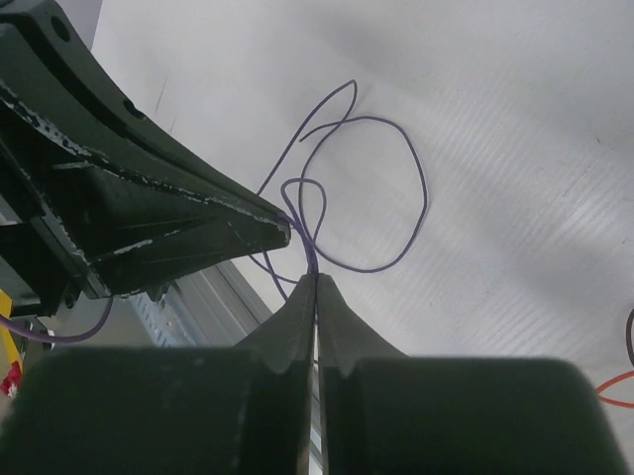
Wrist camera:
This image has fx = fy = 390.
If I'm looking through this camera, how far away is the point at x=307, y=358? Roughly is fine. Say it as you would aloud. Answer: Eight centimetres.
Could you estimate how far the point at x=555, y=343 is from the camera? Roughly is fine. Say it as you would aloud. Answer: Nineteen centimetres.
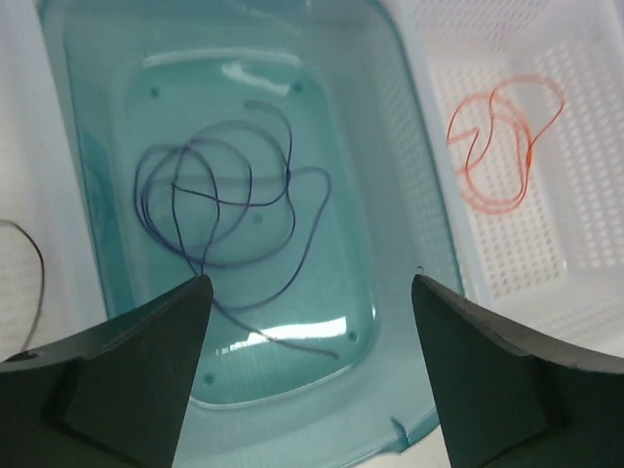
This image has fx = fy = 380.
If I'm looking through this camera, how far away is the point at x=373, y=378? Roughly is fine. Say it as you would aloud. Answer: Thirty-four centimetres.
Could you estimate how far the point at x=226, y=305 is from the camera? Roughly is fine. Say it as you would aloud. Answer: Thirty-one centimetres.
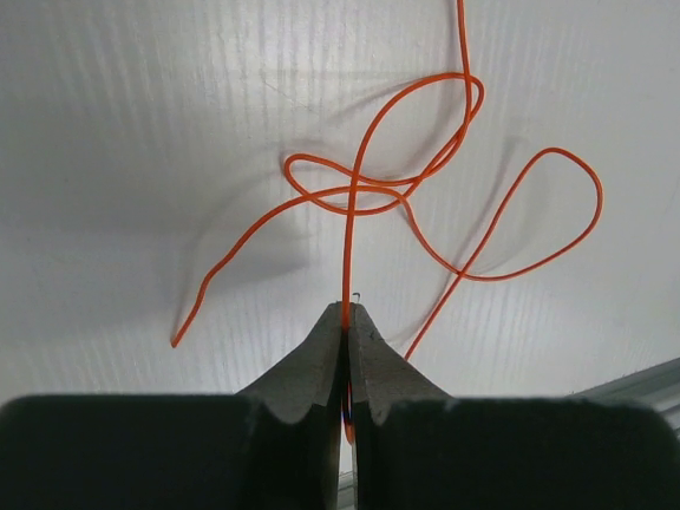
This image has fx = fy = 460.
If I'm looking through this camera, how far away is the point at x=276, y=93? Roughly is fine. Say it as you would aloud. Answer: Fourteen centimetres.
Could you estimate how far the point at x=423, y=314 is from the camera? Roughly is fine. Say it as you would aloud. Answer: Twenty centimetres.
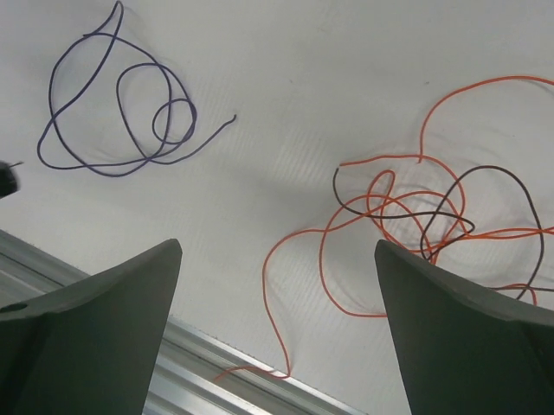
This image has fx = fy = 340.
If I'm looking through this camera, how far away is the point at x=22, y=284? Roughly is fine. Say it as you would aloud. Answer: Thirty-three centimetres.
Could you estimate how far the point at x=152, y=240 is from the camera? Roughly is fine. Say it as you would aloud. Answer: Thirty centimetres.
